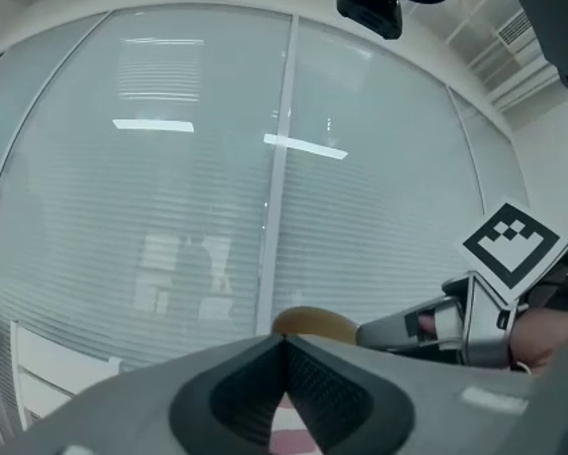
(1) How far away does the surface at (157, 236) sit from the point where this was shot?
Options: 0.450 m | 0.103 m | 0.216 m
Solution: 0.450 m
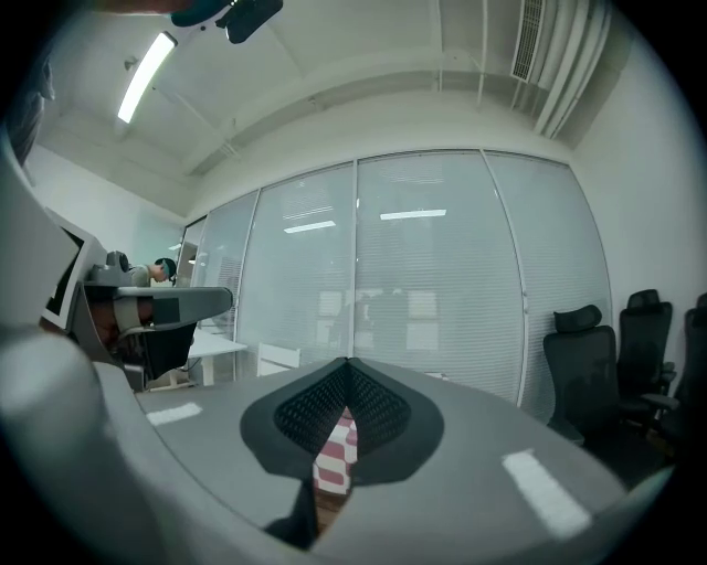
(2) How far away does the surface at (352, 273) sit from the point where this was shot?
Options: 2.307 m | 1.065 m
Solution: 1.065 m
